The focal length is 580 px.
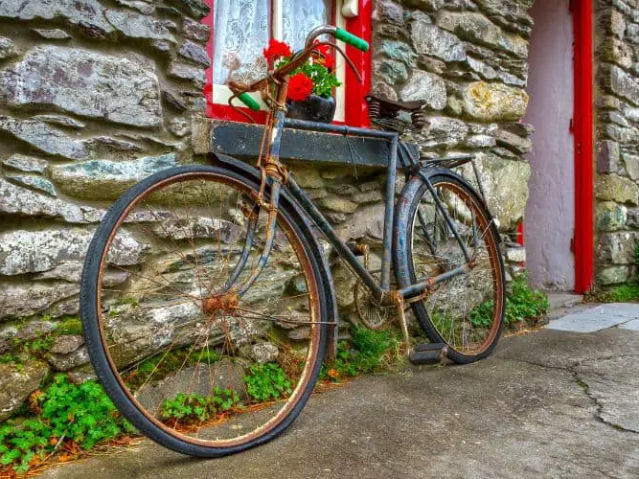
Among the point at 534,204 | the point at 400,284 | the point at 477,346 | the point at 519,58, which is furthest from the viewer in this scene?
the point at 534,204

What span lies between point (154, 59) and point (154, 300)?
90cm

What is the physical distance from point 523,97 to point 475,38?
1.92 feet

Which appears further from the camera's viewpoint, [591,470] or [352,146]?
[352,146]

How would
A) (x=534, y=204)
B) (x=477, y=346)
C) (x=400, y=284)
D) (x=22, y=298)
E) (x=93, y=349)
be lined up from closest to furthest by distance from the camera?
(x=93, y=349) → (x=22, y=298) → (x=400, y=284) → (x=477, y=346) → (x=534, y=204)

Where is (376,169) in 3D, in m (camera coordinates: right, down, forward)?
(0.28, -0.35, 2.89)

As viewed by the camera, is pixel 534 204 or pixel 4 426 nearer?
pixel 4 426

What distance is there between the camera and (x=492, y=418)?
2128mm

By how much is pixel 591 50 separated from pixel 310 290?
158 inches

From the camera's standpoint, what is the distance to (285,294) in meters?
2.62

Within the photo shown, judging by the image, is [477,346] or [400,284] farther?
[477,346]

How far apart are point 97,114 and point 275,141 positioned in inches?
24.3

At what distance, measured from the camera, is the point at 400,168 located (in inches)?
114

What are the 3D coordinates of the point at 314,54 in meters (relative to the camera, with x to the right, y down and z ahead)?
(-0.02, -0.72, 2.28)

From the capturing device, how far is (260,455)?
1.81 m

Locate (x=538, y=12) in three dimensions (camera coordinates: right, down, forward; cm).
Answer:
(191, -198, 508)

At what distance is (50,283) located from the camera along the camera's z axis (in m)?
1.93

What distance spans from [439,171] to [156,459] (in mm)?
1822

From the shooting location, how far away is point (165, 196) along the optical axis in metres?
2.21

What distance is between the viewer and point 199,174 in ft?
6.12

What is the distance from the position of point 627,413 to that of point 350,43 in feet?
5.67

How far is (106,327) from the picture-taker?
2.02 m

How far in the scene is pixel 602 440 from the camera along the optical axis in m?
1.91
